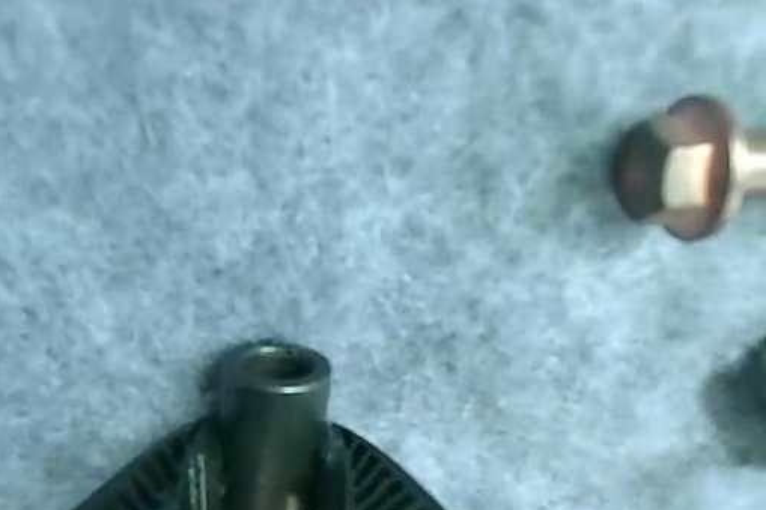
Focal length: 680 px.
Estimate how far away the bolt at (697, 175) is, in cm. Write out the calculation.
Real size ~ 1.7 cm
Edges: (653, 116), (729, 217)
Apparent size = sqrt((729 - 653)**2 + (217 - 116)**2) = 126 px
Distance = focal length * real size / apparent size = 680 * 1.7 / 126 = 9.2 cm
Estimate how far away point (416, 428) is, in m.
0.121
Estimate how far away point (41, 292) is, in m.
0.113
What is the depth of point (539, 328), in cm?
11.3
